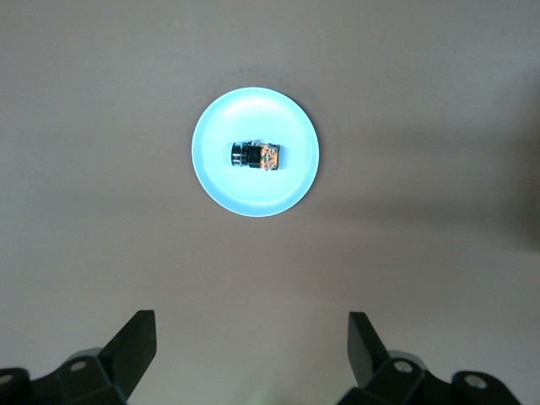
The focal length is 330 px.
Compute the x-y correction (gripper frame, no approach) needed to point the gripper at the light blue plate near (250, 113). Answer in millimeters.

Aligning the claw with the light blue plate near (250, 113) in gripper coordinates takes 23 mm left and 167 mm up.

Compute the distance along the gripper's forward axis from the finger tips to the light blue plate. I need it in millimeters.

In the gripper's forward direction, the gap from the tips to the light blue plate measures 319 mm.

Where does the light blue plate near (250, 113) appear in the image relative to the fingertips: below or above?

In the image, the light blue plate near (250, 113) is above the fingertips.

